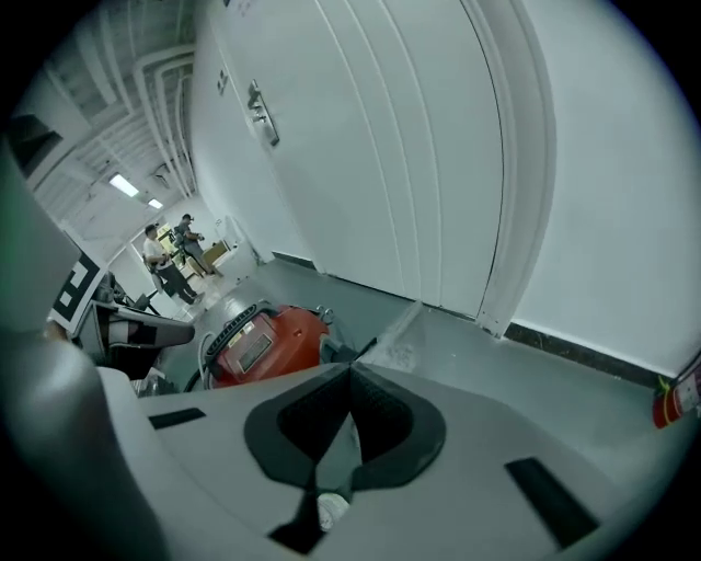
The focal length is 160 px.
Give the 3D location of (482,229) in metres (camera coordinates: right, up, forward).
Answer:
(0.337, 0.135, 0.353)

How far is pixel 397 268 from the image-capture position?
2.147ft

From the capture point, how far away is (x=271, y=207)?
107.2 centimetres

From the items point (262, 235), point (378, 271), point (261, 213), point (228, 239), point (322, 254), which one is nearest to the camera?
point (378, 271)

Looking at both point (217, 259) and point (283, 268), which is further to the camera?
point (217, 259)

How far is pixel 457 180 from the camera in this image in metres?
0.320

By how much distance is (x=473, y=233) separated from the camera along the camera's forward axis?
0.375 m

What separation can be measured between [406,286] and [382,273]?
0.121 metres

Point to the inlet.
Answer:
[401,334]

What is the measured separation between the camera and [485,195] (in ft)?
0.978

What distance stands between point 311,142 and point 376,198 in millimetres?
322

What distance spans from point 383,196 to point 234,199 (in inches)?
77.62

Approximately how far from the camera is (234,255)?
224.6cm

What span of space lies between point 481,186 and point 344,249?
1.992ft

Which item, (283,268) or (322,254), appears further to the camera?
(283,268)

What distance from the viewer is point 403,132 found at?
0.314 meters

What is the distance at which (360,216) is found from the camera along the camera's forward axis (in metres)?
0.593

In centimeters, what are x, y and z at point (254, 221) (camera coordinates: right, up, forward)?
(-102.7, 63.2, 154.6)
